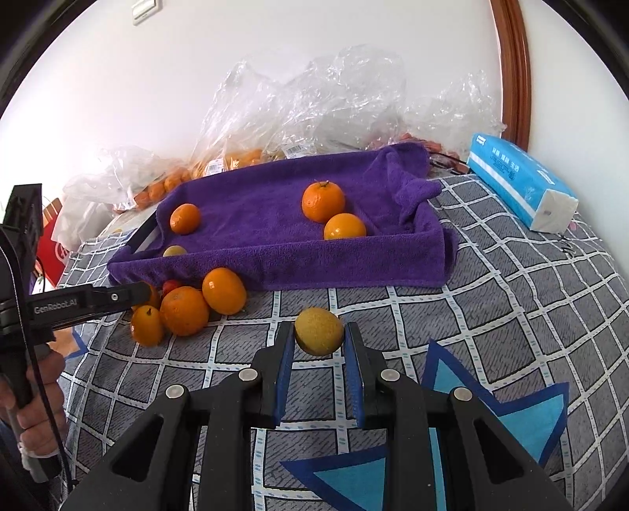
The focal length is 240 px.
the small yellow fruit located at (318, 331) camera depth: 10.8 cm
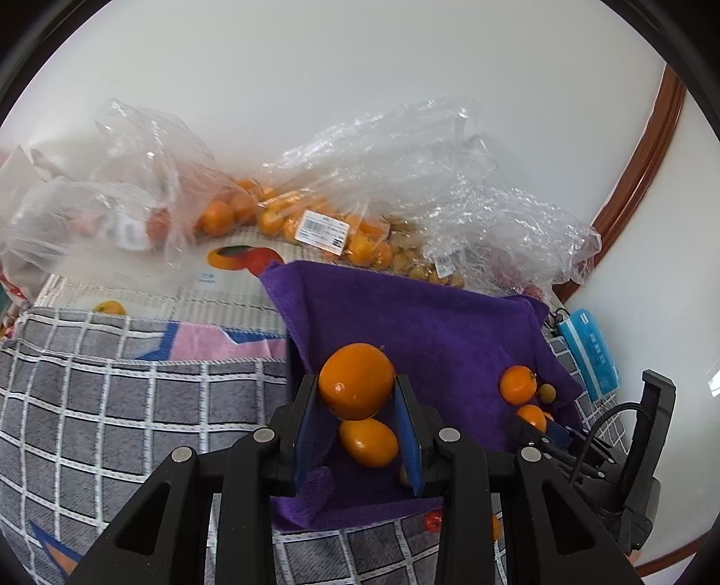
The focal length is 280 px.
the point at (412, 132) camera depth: 25.2 cm
